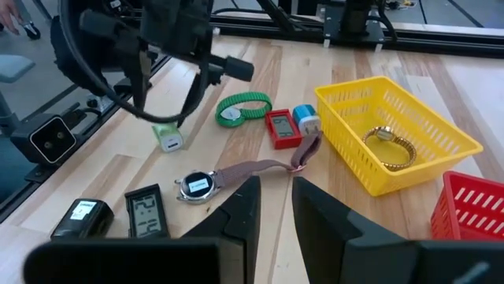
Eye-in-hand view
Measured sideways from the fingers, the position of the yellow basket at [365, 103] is 14.7 centimetres to the right.
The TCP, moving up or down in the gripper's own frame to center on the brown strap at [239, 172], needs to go 7.5 centimetres down.
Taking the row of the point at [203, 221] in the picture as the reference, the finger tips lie above it.
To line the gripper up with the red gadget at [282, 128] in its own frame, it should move 2.8 centimetres to the right and 4.7 centimetres down.
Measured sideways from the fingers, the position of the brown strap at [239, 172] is 2.6 centimetres to the left.
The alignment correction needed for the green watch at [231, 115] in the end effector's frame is 4.0 centimetres to the left and 3.5 centimetres down.
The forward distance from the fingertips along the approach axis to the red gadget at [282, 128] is 23.1 centimetres.
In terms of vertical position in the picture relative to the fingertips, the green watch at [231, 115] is further up.
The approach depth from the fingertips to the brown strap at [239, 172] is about 15.9 centimetres.
